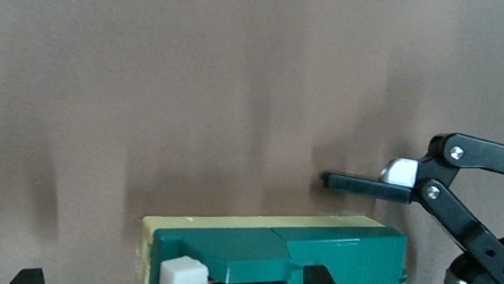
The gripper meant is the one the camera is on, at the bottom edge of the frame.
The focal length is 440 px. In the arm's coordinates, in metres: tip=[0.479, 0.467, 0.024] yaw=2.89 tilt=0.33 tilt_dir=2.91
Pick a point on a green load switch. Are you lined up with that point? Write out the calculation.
Green load switch: pixel (254, 257)
Where the gripper would land: (174, 274)
Error right in the image ~ 0.027 m
Error up in the image ~ 0.008 m
Image right, in the arm's axes = (cos(yaw), sin(yaw)) = (cos(2.89), sin(2.89)) = (-0.969, 0.249)
Image up, in the arm's axes = (-sin(yaw), cos(yaw)) = (-0.249, -0.969)
Move = error right * image right + error up * image up = 0.027 * (-0.969, 0.249) + 0.008 * (-0.249, -0.969) = (-0.028, -0.001) m
New position = tip + move = (0.479, 0.467) + (-0.028, -0.001) = (0.451, 0.466) m
Distance to move = sqrt((-0.028)**2 + (-0.001)**2) = 0.028 m
Lined up (within 0.02 m)? 0.028 >= 0.02, so no
